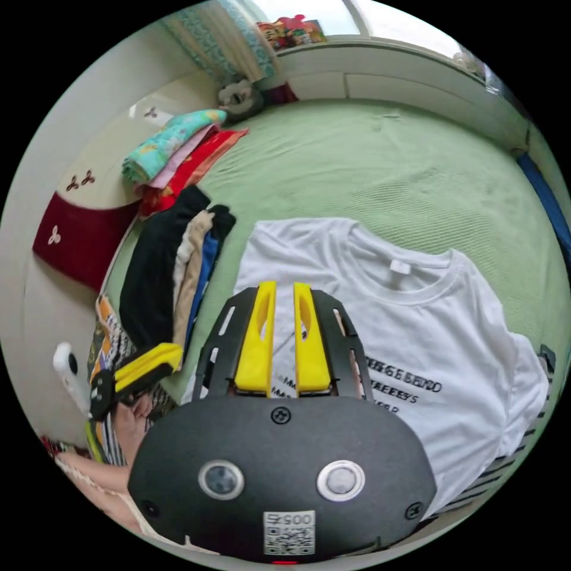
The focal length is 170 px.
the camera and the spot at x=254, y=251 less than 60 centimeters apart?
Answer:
Yes
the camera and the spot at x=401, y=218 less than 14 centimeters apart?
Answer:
No
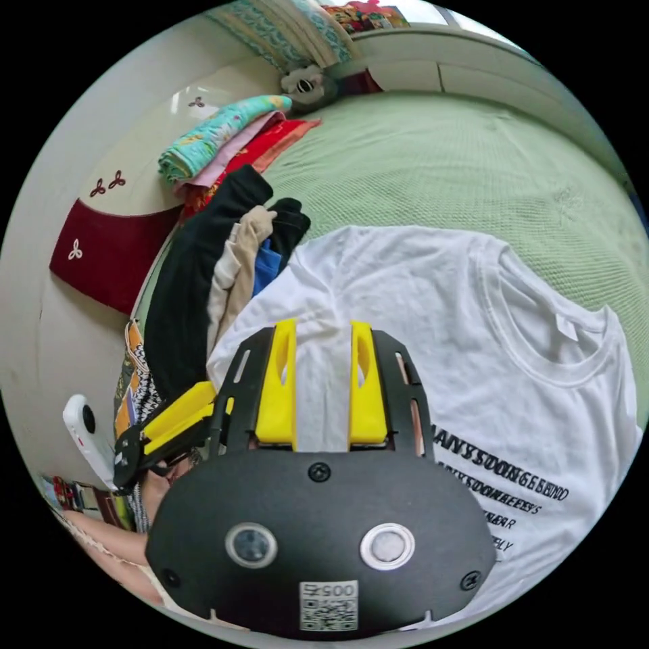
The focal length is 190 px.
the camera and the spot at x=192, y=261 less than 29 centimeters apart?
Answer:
Yes
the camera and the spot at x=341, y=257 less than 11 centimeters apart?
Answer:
No
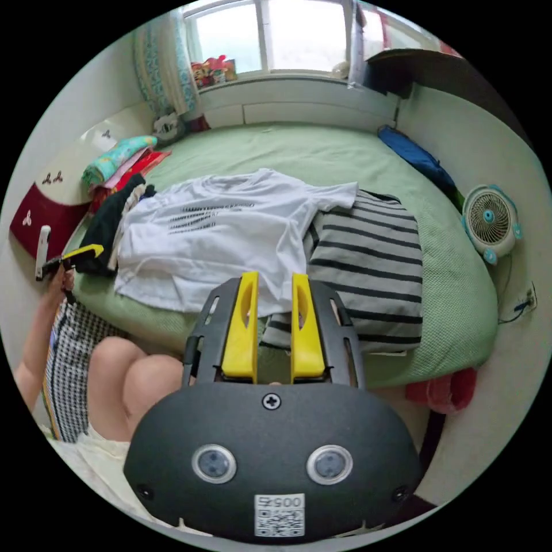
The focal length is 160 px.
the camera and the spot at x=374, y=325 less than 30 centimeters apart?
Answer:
Yes
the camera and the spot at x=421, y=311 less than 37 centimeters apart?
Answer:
Yes
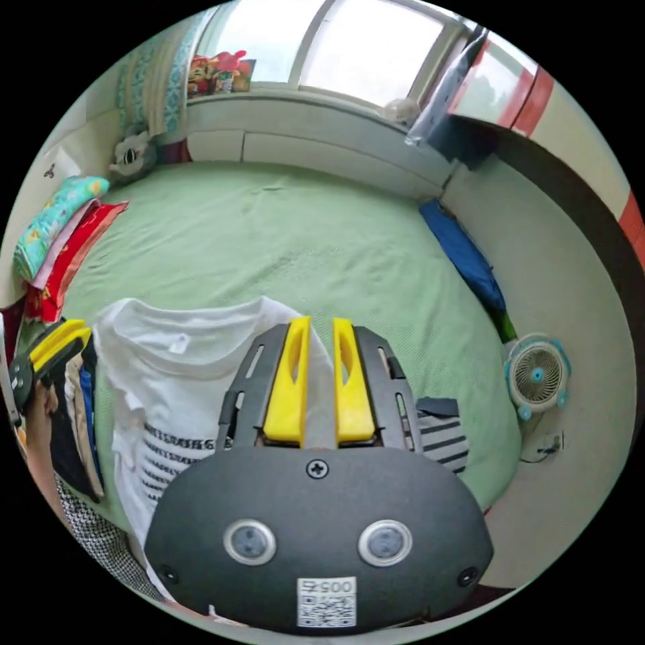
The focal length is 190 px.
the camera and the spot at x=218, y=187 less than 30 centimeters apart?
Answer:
No
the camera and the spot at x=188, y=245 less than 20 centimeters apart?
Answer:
No
